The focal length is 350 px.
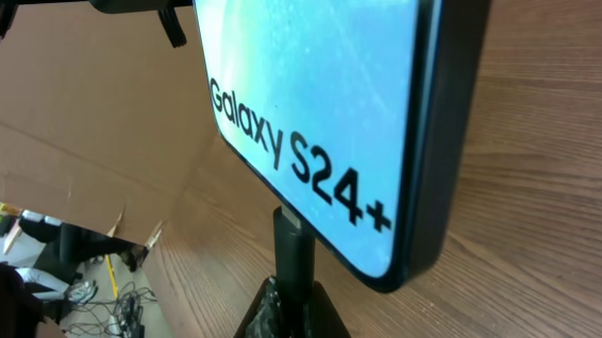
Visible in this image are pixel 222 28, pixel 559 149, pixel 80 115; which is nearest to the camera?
pixel 222 28

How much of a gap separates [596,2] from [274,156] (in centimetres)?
52.1

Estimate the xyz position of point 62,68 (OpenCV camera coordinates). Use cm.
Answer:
(-49.7, -20.9, 71.5)

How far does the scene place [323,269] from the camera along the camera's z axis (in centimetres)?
50.8

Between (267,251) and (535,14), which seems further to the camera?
(267,251)

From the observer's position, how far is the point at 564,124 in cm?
37.1

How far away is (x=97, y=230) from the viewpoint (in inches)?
33.71

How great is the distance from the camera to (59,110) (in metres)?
0.737

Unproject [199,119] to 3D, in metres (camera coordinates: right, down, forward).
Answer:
(-0.264, -0.129, 0.899)

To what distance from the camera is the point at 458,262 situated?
385 millimetres

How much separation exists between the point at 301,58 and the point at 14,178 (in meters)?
0.922

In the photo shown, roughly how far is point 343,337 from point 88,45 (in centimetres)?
85.3

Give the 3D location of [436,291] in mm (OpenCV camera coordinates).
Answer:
(153, 139, 388)

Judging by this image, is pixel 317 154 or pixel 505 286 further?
pixel 505 286

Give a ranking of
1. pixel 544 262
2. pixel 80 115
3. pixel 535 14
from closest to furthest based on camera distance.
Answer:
pixel 544 262 → pixel 535 14 → pixel 80 115

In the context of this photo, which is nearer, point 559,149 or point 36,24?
point 559,149

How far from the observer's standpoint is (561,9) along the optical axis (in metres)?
0.428

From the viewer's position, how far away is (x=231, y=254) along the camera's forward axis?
67.3 cm

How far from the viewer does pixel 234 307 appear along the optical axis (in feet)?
1.984

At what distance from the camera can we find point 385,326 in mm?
411

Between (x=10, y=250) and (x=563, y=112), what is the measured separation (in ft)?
14.870

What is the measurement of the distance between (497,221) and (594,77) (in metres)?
0.188

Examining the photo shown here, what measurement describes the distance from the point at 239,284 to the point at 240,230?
108 mm
